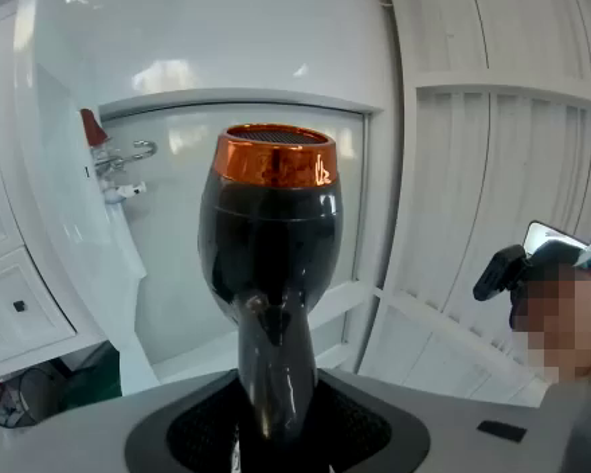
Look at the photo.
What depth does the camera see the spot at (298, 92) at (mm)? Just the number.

1056

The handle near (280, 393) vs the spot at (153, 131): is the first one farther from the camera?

No.

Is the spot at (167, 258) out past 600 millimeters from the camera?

Yes.

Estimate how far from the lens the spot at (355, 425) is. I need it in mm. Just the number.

62

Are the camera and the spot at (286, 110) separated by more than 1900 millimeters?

No.

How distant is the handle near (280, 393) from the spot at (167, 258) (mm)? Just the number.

1198

